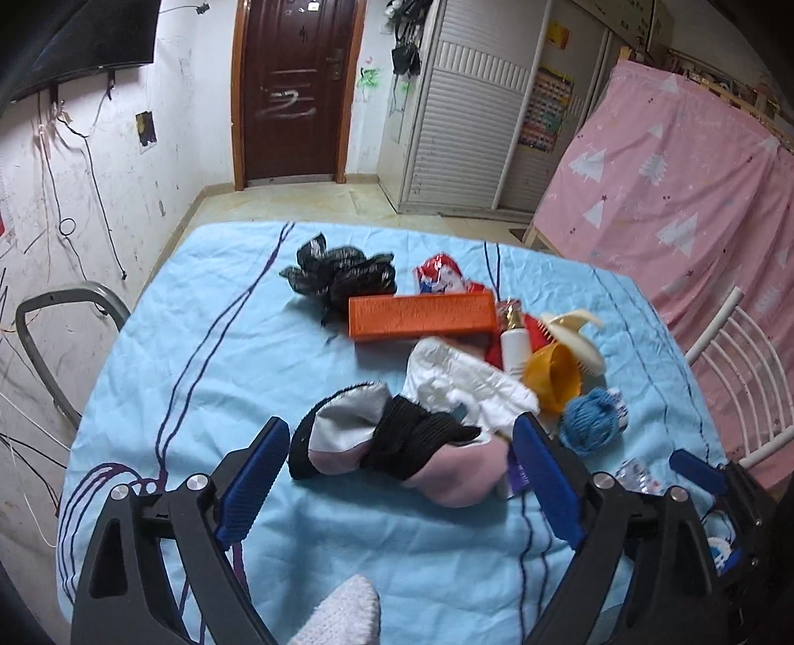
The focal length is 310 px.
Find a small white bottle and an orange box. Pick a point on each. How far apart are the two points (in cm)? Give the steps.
Small white bottle: pixel (516, 350), depth: about 17.8 cm
Orange box: pixel (445, 314), depth: about 18.1 cm
Gap in the image plane: about 5.0 cm
Depth gap = 18.1 - 17.8 = 0.3 cm
Total distance = sqrt(gap in the image plane^2 + depth gap^2) = sqrt(5.0^2 + 0.3^2) = 5.0 cm
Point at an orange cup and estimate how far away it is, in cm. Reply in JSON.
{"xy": [552, 375], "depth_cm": 16.1}
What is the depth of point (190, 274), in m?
0.215
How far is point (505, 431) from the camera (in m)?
0.152
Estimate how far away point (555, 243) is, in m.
1.471
